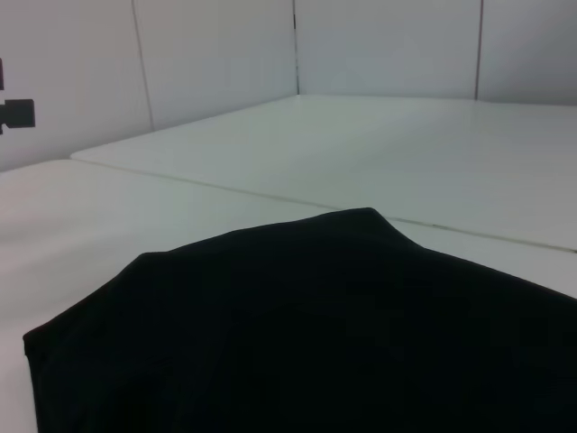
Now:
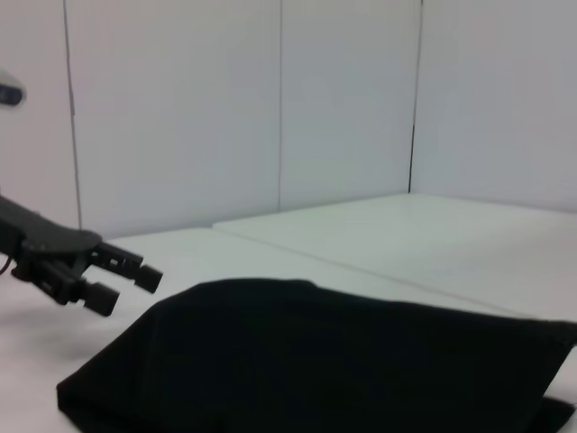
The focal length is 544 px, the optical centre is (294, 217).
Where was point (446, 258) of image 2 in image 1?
[329, 164]
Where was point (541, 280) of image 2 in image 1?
[424, 177]
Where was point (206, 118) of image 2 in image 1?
[39, 27]
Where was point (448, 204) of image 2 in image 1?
[338, 103]
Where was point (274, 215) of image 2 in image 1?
[147, 135]
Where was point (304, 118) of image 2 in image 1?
[165, 19]
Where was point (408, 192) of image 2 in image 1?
[297, 94]
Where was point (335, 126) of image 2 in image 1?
[205, 26]
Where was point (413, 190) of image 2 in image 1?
[302, 92]
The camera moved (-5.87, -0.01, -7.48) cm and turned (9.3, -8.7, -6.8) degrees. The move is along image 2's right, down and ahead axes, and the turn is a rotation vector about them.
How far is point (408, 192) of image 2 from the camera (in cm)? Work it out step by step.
Same point in image 1: (297, 94)
Lens distortion: small
Corrected for the turn = (297, 94) rotated by (-9.3, 8.7, 6.8) degrees = (389, 189)
Shift in x = 389 - 408 = -19 px
Pixels from centre = 389 - 294 = 95 px
Depth = (focal length × move right - pixels from centre × move ahead) / shift = (544 × (-5.87) - 95 × (-7.48)) / (-19) = (-3193.28 - (-710.6)) / (-19) = -2482.68 / (-19) = 130.7 cm
